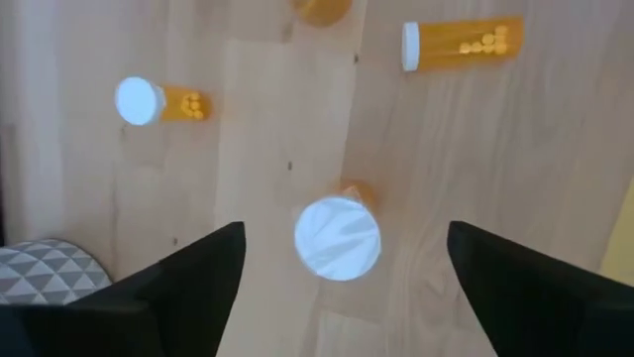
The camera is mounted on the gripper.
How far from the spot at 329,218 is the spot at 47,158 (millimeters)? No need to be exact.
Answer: 259 mm
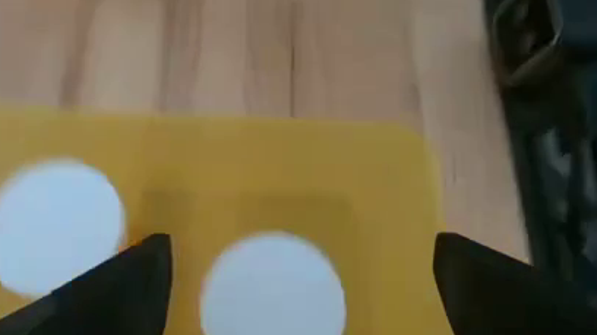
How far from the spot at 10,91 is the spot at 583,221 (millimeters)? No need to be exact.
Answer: 292 mm
